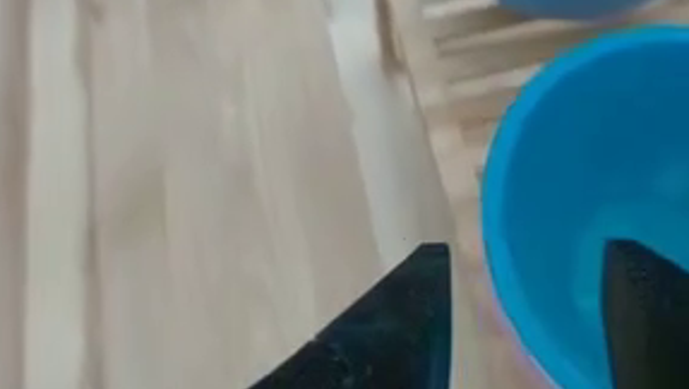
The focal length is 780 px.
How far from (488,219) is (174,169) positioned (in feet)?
1.233

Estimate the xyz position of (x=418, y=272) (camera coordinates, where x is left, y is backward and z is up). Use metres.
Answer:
(-0.009, -0.093, -0.009)

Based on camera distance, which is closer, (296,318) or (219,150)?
(296,318)

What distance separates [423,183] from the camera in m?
0.551

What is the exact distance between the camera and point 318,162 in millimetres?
570

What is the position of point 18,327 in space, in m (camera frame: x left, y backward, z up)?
(0.209, -0.542, -0.085)

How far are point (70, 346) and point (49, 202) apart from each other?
0.110 meters

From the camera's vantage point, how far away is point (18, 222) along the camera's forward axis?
1.894 ft

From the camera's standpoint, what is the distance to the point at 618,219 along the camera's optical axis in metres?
0.290

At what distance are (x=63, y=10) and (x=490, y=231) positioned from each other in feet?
1.724

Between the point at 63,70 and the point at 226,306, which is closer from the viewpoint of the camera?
the point at 226,306

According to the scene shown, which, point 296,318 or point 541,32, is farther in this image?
point 296,318

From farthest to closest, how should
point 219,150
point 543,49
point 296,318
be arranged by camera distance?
1. point 219,150
2. point 296,318
3. point 543,49

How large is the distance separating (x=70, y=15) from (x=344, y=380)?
0.651 meters

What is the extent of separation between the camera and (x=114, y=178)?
58.4 cm

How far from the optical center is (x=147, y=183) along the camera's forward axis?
0.578 m

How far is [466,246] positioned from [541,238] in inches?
3.15

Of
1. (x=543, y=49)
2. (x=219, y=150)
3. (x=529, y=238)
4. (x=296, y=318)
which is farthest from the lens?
(x=219, y=150)

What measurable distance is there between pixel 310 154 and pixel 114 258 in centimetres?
15.1

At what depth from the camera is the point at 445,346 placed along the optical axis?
0.094 metres

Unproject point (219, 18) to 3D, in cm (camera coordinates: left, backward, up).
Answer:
(9.9, -63.9, 14.4)

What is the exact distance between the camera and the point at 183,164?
58.2 centimetres

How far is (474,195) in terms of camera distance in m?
0.360
